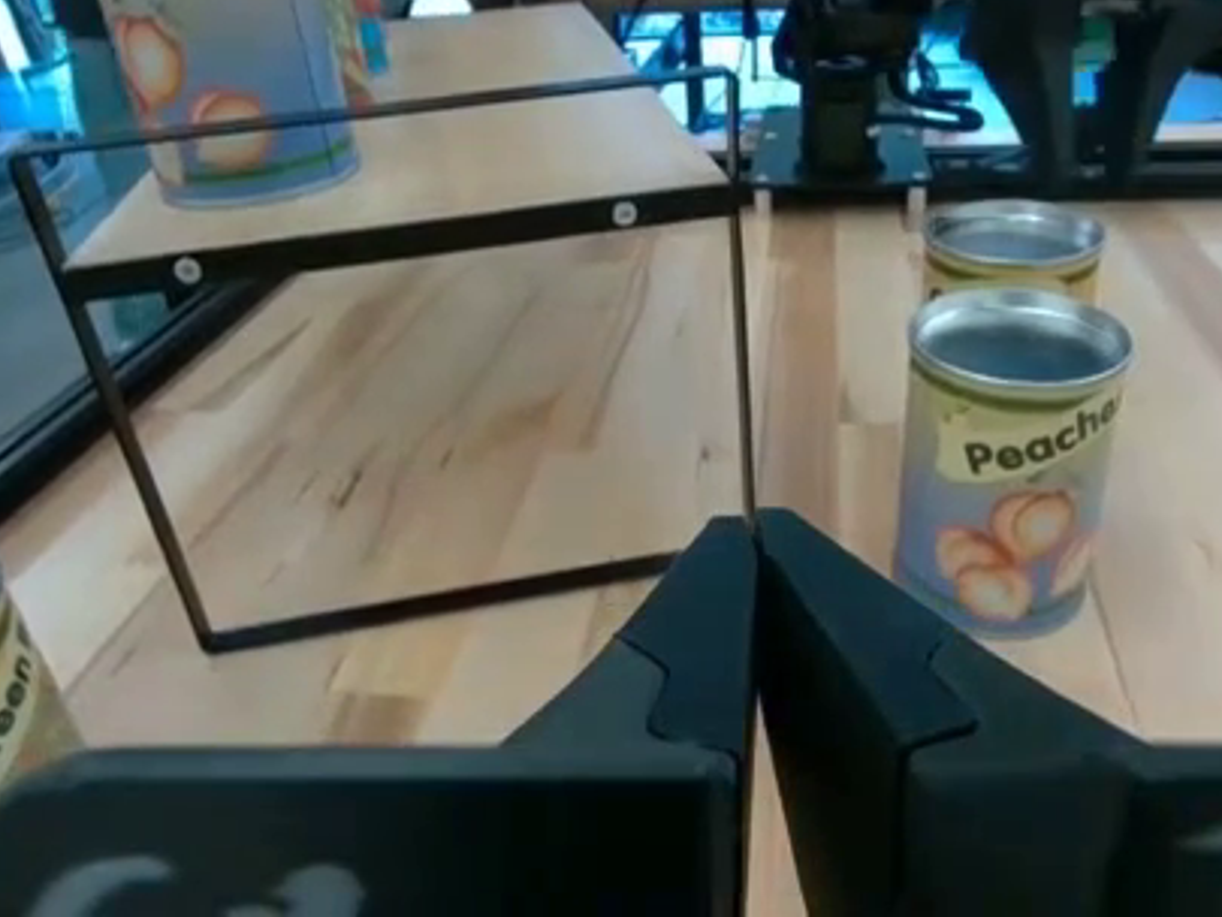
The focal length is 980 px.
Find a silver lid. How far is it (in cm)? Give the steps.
Location: (1012, 342)
Edge pixels: (912, 343), (1129, 343)
Size in pixels = 1129 - 912 = 217 px
Real size: about 6.5 cm
Depth = focal length * real size / size in pixels = 980 * 6.5 / 217 = 29.4 cm
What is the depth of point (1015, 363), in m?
0.301
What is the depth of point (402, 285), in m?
0.620
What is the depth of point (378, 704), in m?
0.321
